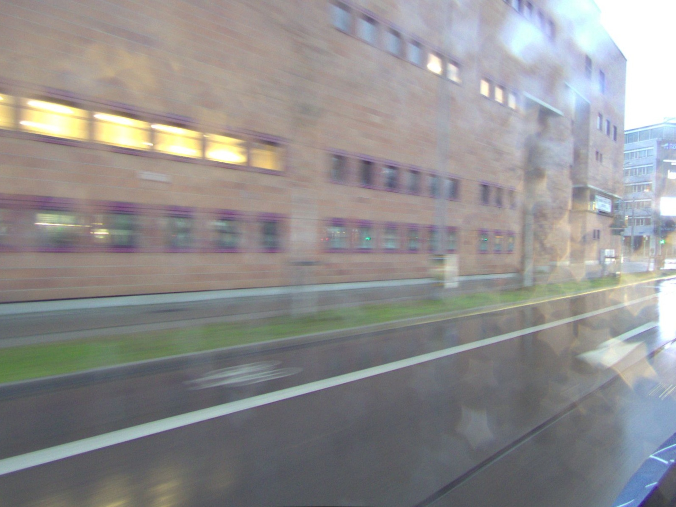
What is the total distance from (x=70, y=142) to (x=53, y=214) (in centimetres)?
140

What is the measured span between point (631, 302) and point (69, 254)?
48.7ft

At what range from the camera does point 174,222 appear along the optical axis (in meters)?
9.61

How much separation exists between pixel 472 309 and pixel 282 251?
16.7ft

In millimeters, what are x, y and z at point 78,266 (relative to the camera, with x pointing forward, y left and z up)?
(8220, 5160, -254)

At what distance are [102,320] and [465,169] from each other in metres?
13.8

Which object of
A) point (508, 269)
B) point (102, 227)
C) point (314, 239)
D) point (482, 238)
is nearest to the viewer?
point (102, 227)

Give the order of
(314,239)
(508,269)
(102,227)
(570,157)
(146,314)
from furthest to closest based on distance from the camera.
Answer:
(570,157) > (508,269) > (314,239) > (102,227) > (146,314)

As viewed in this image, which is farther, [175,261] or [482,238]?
[482,238]

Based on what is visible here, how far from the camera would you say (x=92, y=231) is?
835 cm

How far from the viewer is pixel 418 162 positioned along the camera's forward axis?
15030 millimetres

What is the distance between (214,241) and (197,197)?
109cm

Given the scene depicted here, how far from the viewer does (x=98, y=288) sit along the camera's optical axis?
27.8ft

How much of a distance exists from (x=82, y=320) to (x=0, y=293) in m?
1.41

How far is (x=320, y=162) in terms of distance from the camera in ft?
39.8

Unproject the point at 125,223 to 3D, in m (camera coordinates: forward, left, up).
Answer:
(8.96, 4.60, 0.62)

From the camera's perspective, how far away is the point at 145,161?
29.4 feet

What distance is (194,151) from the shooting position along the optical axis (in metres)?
9.79

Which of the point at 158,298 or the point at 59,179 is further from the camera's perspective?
the point at 158,298

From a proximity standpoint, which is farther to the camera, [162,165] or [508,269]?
[508,269]

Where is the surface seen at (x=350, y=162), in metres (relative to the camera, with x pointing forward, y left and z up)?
(12.89, -0.38, 2.71)

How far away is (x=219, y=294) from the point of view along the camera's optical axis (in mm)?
10198

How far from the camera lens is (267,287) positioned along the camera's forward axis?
1112cm
